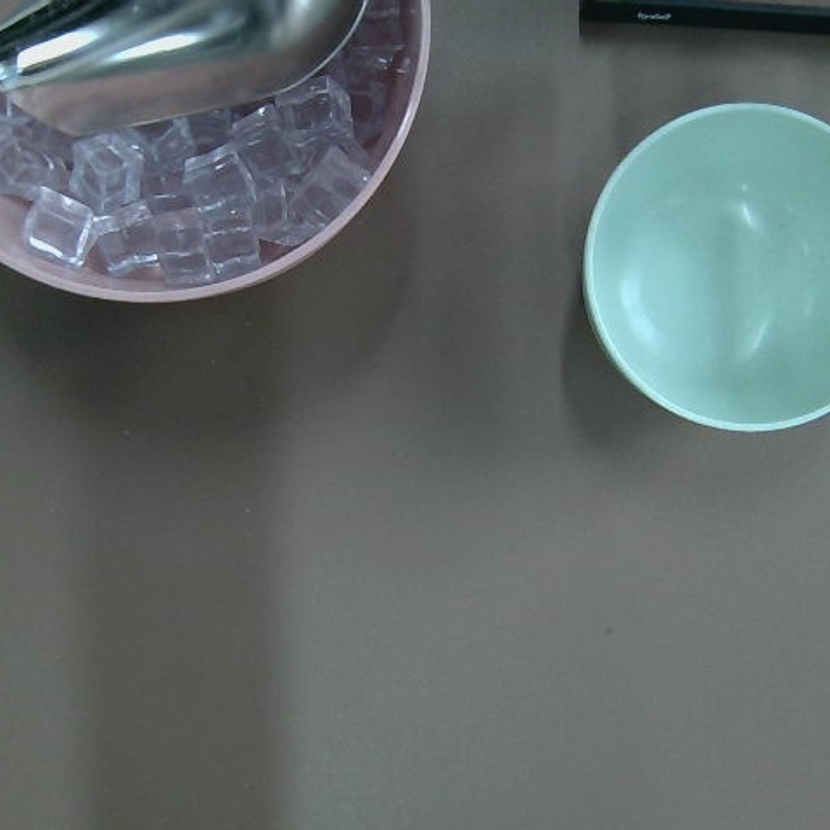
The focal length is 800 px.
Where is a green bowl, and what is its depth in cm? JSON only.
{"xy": [749, 263], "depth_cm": 37.2}
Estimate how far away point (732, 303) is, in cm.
37.3
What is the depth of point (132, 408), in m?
0.372
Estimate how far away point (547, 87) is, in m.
0.381
